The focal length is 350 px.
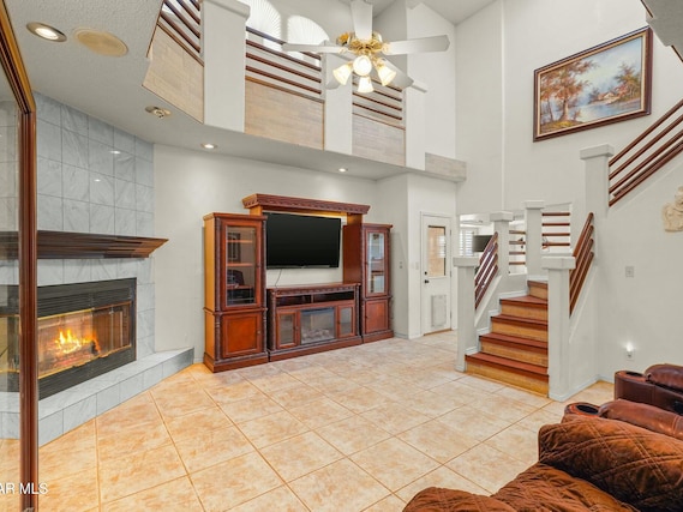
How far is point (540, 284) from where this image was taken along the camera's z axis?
458 cm

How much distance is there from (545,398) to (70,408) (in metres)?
4.25

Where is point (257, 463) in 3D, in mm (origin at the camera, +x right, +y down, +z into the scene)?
(-576, 1427, 2391)

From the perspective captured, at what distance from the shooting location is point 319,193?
5680mm

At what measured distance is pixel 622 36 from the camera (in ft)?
15.3

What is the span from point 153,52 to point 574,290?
4.61 m

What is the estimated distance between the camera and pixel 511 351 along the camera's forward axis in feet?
13.0

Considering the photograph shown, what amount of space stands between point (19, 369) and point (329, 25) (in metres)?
6.30

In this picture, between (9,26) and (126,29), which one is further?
(126,29)

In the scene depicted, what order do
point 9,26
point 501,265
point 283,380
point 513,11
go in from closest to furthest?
1. point 9,26
2. point 283,380
3. point 501,265
4. point 513,11

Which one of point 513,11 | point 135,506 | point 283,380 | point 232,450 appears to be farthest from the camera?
point 513,11

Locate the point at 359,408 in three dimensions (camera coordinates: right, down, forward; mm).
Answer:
(169, 1413, 3204)

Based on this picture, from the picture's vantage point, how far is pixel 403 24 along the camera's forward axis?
18.9ft

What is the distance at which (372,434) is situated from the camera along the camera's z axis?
273 cm

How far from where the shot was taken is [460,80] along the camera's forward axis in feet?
21.3

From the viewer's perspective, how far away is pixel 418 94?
5.62 m

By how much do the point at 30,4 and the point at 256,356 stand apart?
3778 millimetres

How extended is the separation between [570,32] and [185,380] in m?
7.23

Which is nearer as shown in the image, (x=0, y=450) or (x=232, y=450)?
(x=0, y=450)

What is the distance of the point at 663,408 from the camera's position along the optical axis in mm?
2071

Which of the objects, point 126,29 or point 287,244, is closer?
point 126,29

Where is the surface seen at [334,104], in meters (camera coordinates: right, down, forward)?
(-0.09, -2.05, 4.69)

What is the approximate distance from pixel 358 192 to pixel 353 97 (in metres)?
1.53
